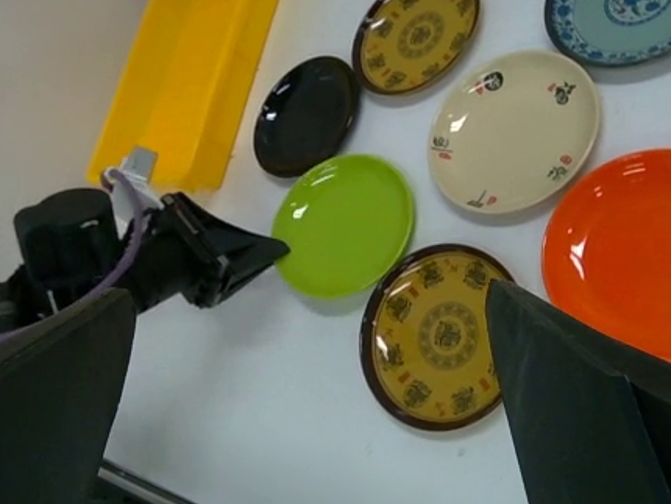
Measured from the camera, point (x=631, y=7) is 488mm away.
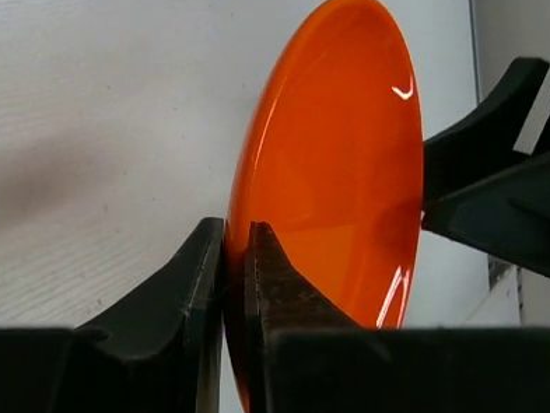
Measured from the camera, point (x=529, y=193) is 225mm away.
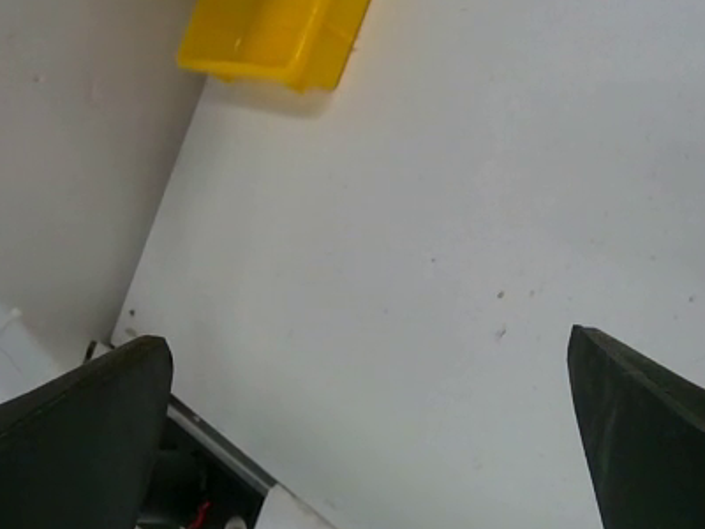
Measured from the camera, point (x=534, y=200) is 464mm away.
